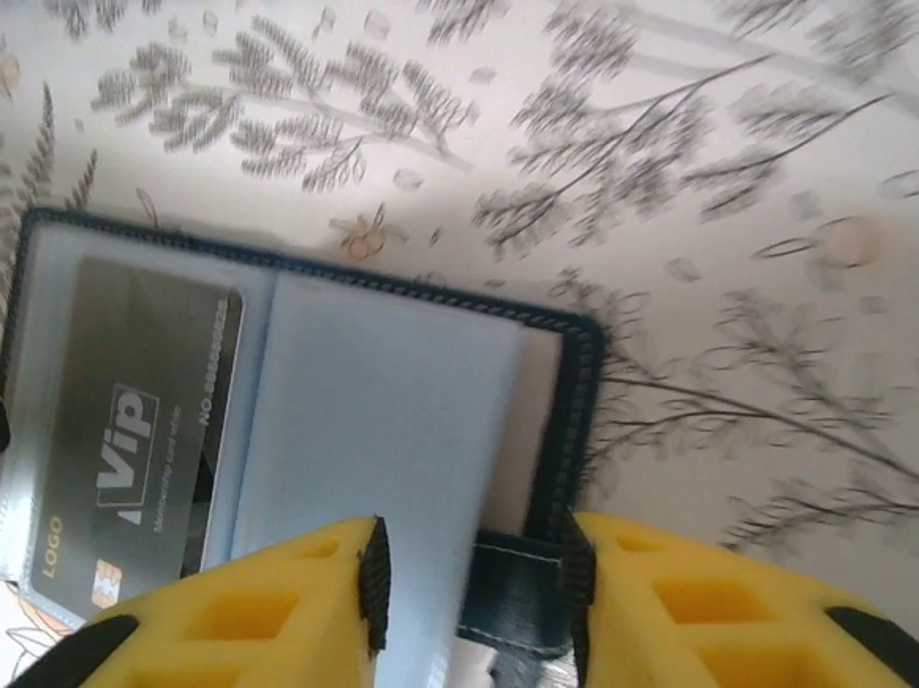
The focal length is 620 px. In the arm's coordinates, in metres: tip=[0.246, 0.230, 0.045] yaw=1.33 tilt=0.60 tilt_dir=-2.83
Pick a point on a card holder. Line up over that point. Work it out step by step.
Card holder: at (584, 404)
Going straight down, the gripper lands at: (531, 493)
Error right in the picture ≈ 0.011 m
Error up in the picture ≈ 0.018 m
Picture right, in the arm's axes = (cos(yaw), sin(yaw)) = (cos(1.33), sin(1.33)) = (0.238, 0.971)
Picture up, in the arm's axes = (-sin(yaw), cos(yaw)) = (-0.971, 0.238)
Move = error right · picture right + error up · picture up = 0.011 · (0.238, 0.971) + 0.018 · (-0.971, 0.238) = (-0.015, 0.015) m
Target = tip + move = (0.246, 0.230) + (-0.015, 0.015) = (0.231, 0.245) m
Length of the move = √((-0.015)² + 0.015²) = 0.021 m
Lined up before moving (within 0.02 m)? 0.021 ≥ 0.02, so no
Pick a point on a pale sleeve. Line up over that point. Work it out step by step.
Pale sleeve: at (378, 437)
Going straight down, the gripper lands at: (531, 493)
Error right in the picture ≈ -0.028 m
Error up in the picture ≈ 0.013 m
Picture right, in the arm's axes = (cos(yaw), sin(yaw)) = (cos(1.33), sin(1.33)) = (0.238, 0.971)
Picture up, in the arm's axes = (-sin(yaw), cos(yaw)) = (-0.971, 0.238)
Move = error right · picture right + error up · picture up = -0.028 · (0.238, 0.971) + 0.013 · (-0.971, 0.238) = (-0.019, -0.024) m
Target = tip + move = (0.246, 0.230) + (-0.019, -0.024) = (0.227, 0.206) m
Length of the move = √((-0.019)² + (-0.024)²) = 0.031 m
Lined up before moving (within 0.02 m)? 0.031 ≥ 0.02, so no
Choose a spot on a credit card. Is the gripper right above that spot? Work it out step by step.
Credit card: at (125, 426)
Going straight down, the gripper lands at: (531, 493)
Error right in the picture ≈ -0.096 m
Error up in the picture ≈ 0.013 m
Picture right, in the arm's axes = (cos(yaw), sin(yaw)) = (cos(1.33), sin(1.33)) = (0.238, 0.971)
Picture up, in the arm's axes = (-sin(yaw), cos(yaw)) = (-0.971, 0.238)
Move = error right · picture right + error up · picture up = -0.096 · (0.238, 0.971) + 0.013 · (-0.971, 0.238) = (-0.035, -0.090) m
Target = tip + move = (0.246, 0.230) + (-0.035, -0.090) = (0.211, 0.140) m
Length of the move = √((-0.035)² + (-0.090)²) = 0.097 m
Lined up (within 0.02 m)? 0.097 ≥ 0.02, so no
